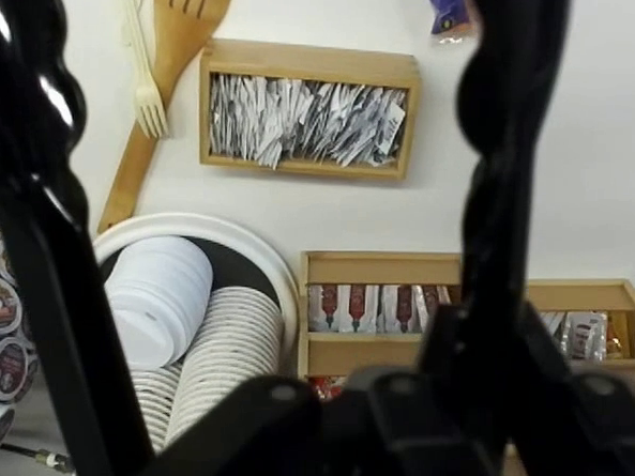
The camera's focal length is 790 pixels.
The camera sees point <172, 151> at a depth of 71.6 centimeters.
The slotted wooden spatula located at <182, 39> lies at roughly 65.8 centimeters from the camera.
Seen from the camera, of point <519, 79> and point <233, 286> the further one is point <233, 286>.
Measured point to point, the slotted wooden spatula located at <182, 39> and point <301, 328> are 28.4 centimeters apart.
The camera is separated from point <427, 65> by 68.3 centimeters.
